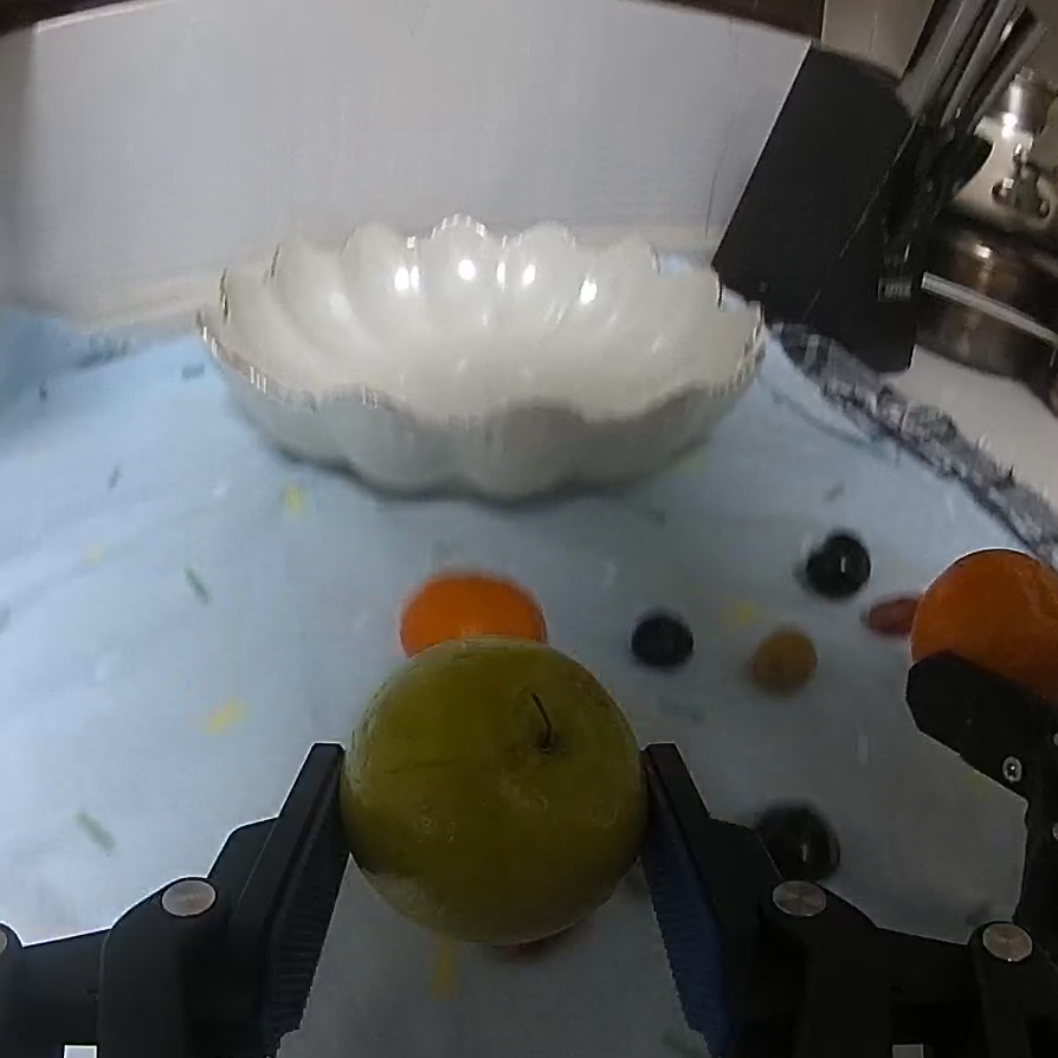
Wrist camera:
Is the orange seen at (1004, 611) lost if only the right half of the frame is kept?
No

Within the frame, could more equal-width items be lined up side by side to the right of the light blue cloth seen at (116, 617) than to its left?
Yes

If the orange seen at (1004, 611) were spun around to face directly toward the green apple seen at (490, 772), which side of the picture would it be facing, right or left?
Left

